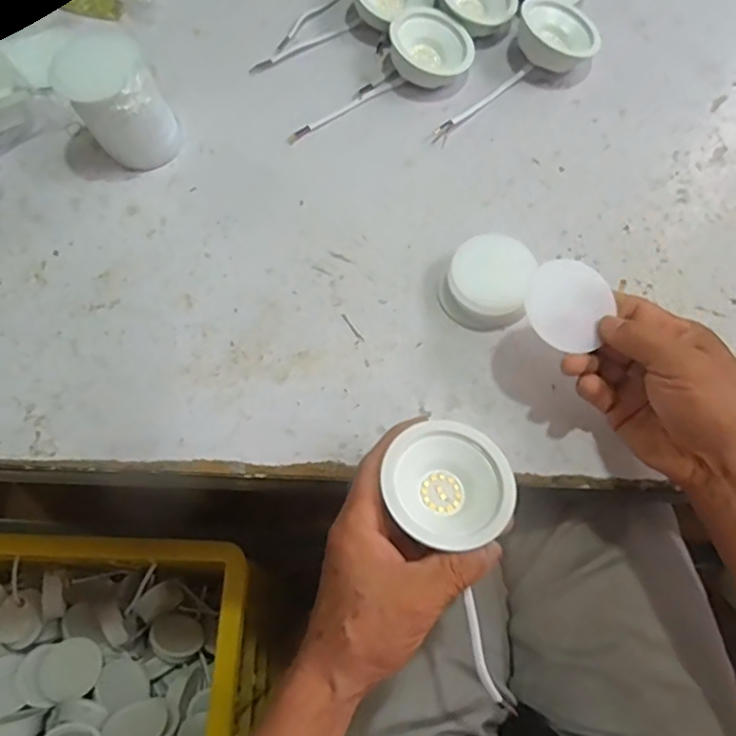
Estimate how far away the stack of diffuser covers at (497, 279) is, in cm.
43.6
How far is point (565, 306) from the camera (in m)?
0.37
